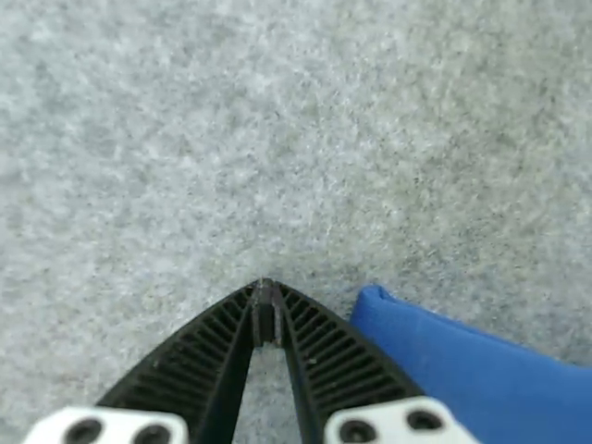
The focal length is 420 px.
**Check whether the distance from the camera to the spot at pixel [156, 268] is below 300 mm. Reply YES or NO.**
YES

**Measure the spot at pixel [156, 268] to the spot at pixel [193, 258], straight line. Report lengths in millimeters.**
11 mm

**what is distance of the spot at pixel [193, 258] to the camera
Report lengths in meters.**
0.119 m

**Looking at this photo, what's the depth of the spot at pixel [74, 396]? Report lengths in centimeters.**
12.2 cm

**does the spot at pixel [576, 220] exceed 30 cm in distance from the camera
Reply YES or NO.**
NO

